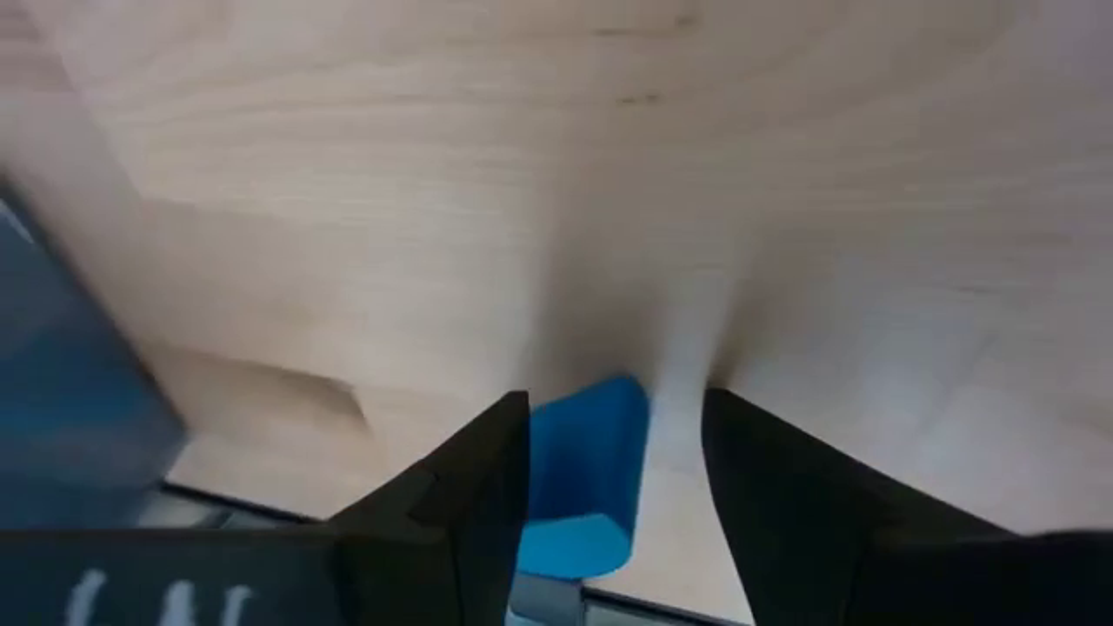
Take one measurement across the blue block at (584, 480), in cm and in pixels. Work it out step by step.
True span ~ 3.8 cm
Edge pixels: (577, 577), (592, 385)
Span in the image = sqrt((592 - 577)**2 + (577 - 385)**2) = 193 px
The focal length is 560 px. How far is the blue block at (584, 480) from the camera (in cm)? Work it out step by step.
Distance from the camera = focal length * true span / span in the image = 560 * 3.8 / 193 = 11.0 cm
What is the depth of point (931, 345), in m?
0.086
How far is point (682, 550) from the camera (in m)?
0.157
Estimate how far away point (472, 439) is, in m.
0.080
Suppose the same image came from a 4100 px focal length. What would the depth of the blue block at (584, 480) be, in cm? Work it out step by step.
Distance from the camera = focal length * true span / span in the image = 4100 * 3.8 / 193 = 80.7 cm
